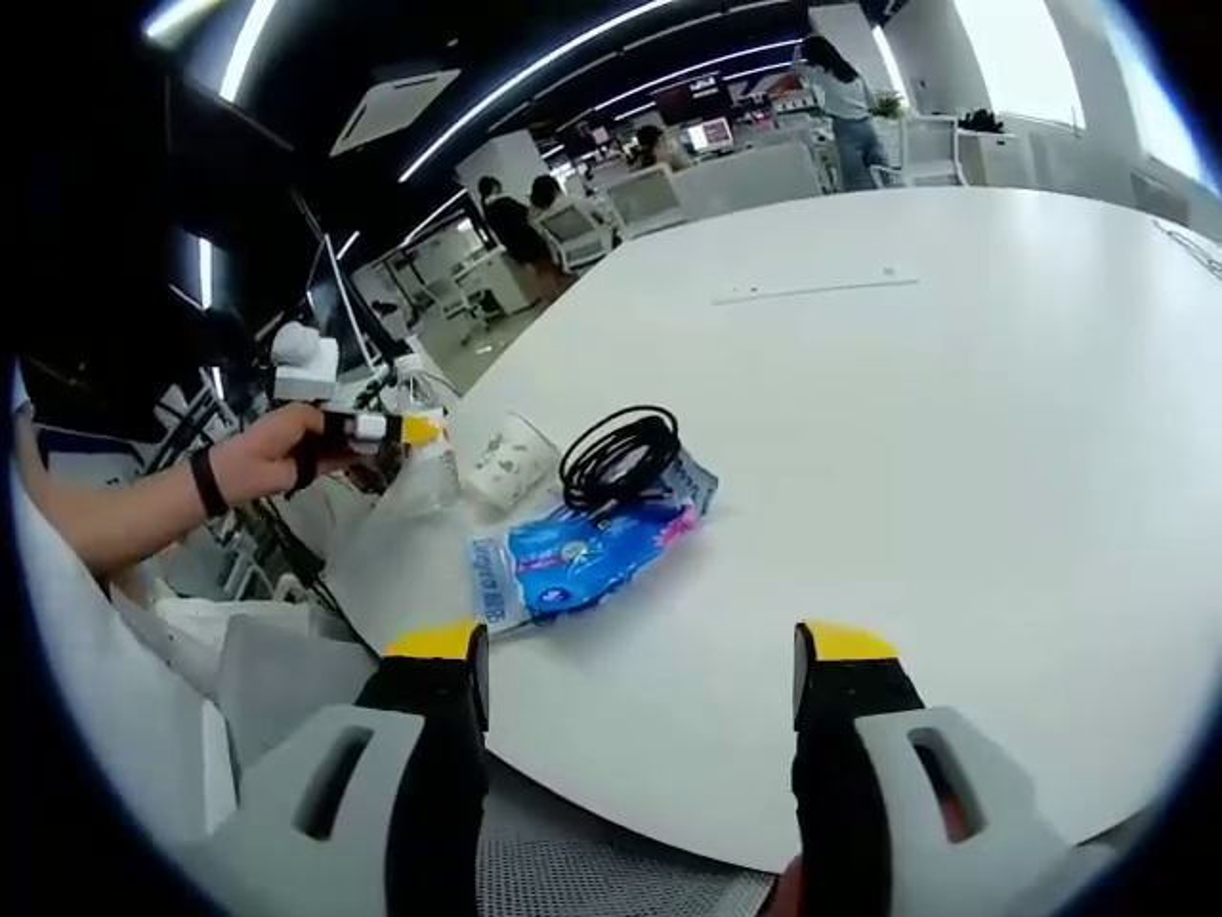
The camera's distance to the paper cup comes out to 0.365 metres.
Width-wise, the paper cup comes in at 0.081 metres.
